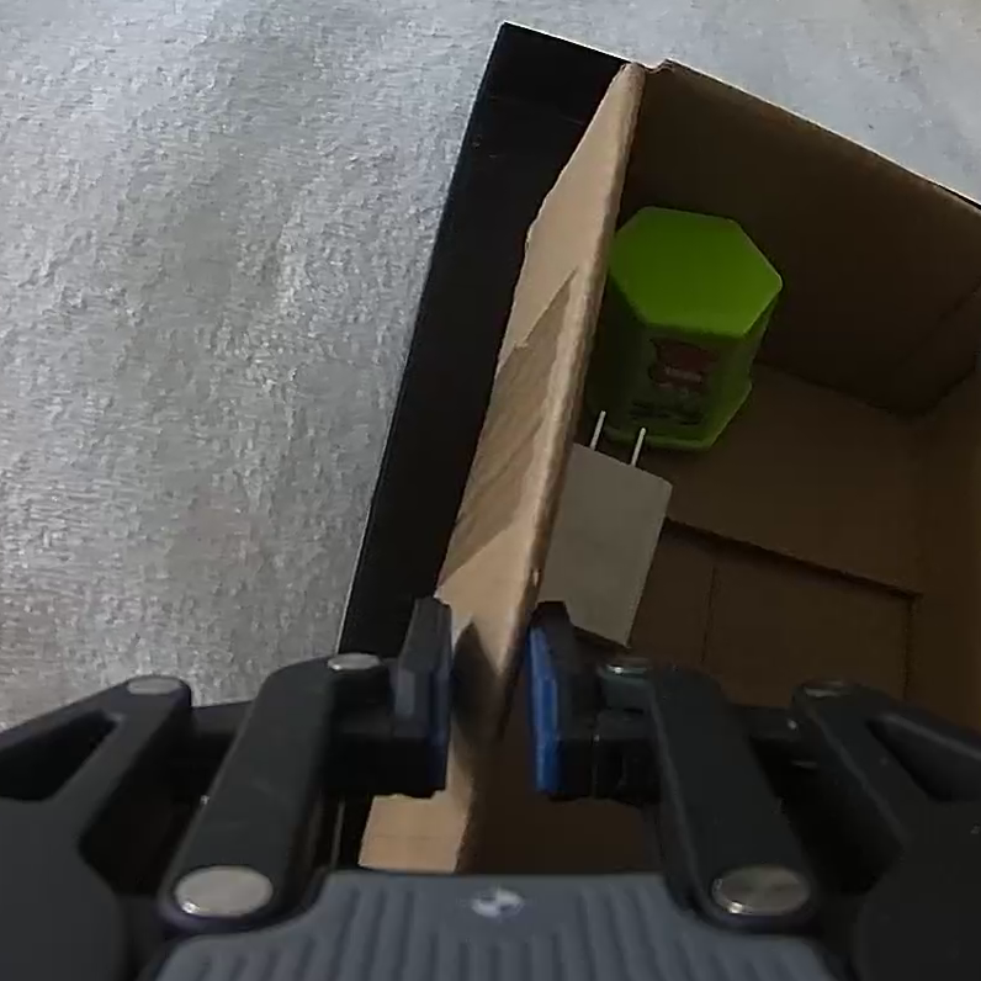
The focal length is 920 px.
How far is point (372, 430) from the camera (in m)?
0.261
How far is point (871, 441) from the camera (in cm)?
29.3
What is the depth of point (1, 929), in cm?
5.0
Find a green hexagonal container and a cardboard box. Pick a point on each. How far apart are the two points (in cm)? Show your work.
Green hexagonal container: at (687, 308), depth ≈ 22.8 cm
Cardboard box: at (878, 525), depth ≈ 27.7 cm
Difference across the image ≈ 9.9 cm
Depth difference = 27.7 − 22.8 = 4.9 cm
Total distance = √(difference across the image² + depth difference²) = √(9.9² + 4.9²) = 11.0 cm
